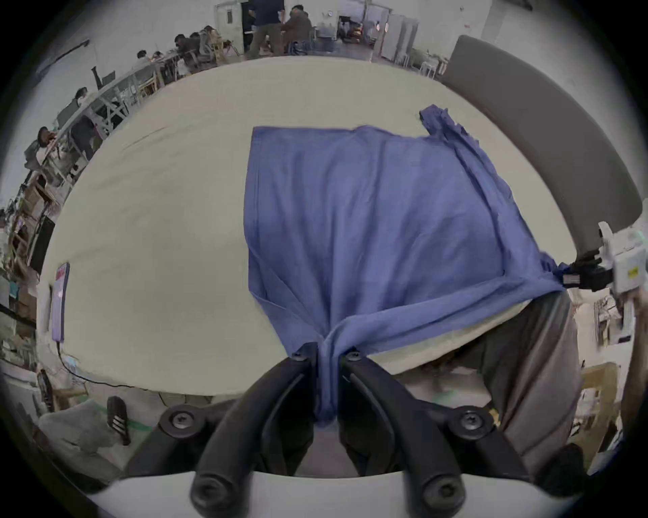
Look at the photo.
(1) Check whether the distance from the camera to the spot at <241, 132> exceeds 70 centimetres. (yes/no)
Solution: no
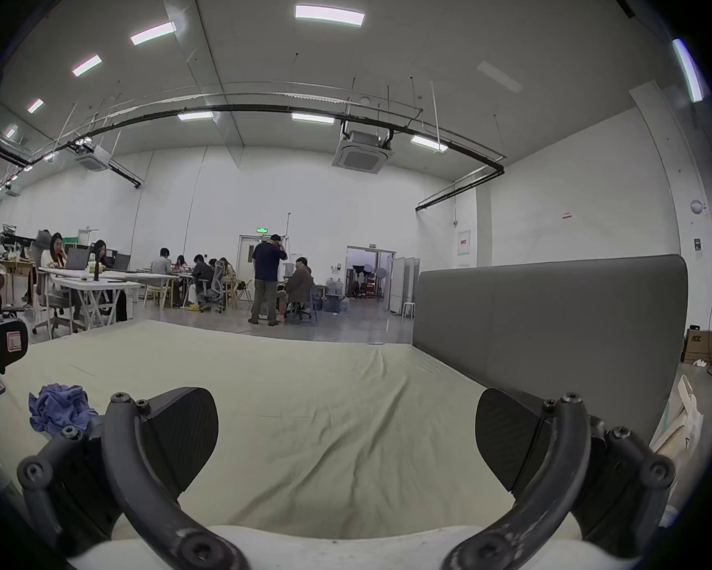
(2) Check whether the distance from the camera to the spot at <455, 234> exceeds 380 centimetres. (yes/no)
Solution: yes
